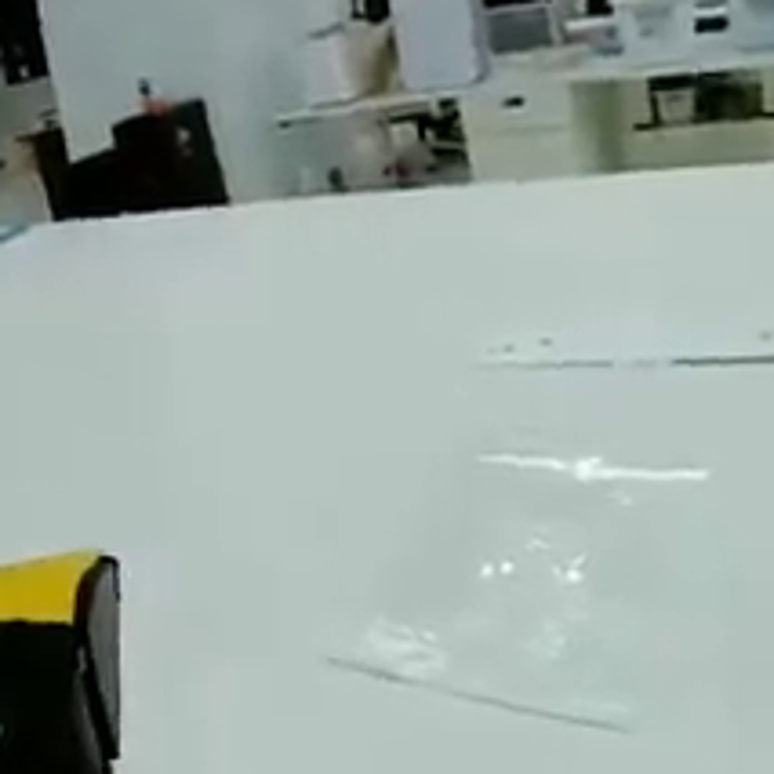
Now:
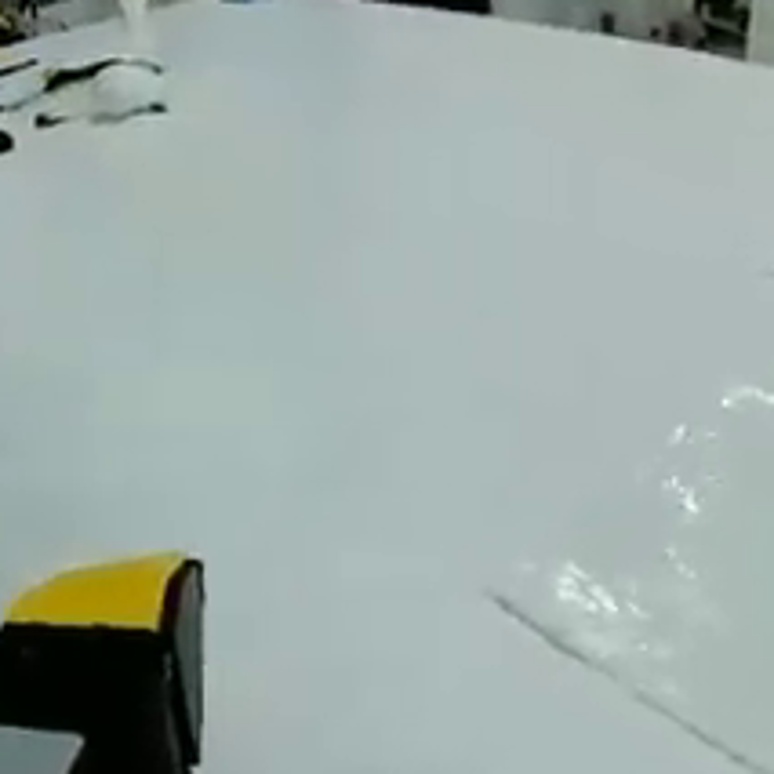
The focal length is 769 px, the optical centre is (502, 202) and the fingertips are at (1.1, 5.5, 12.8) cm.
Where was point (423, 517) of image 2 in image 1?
[262, 621]
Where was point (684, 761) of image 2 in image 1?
[523, 736]
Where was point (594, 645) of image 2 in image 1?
[413, 669]
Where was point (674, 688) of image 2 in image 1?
[483, 681]
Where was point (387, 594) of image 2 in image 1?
[252, 681]
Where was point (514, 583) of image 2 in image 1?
[341, 646]
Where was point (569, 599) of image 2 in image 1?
[386, 644]
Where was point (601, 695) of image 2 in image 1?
[430, 702]
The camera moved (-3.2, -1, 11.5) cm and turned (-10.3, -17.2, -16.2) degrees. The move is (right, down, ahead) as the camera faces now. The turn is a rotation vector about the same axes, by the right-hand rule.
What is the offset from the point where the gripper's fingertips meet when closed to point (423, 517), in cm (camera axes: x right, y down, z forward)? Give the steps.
Same point in image 1: (262, 621)
Lens distortion: too large to triangulate
Depth: about 33.9 cm
Right of the camera: about -3.7 cm
Down from the camera: about 14.9 cm
From the fingertips = (right, down, depth) - fingertips = (-3.7, 14.9, 33.9) - (1.1, 5.5, 12.8) = (-4.8, 9.4, 21.1) cm
Between the fingers? no
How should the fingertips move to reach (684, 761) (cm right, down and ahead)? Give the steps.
Same point in image 1: (523, 736)
Lens distortion: too large to triangulate
Depth: about 22.0 cm
Right of the camera: about 6.7 cm
Down from the camera: about 20.4 cm
From the fingertips = (right, down, depth) - fingertips = (6.7, 20.4, 22.0) - (1.1, 5.5, 12.8) = (5.6, 14.9, 9.2) cm
Between the fingers? no
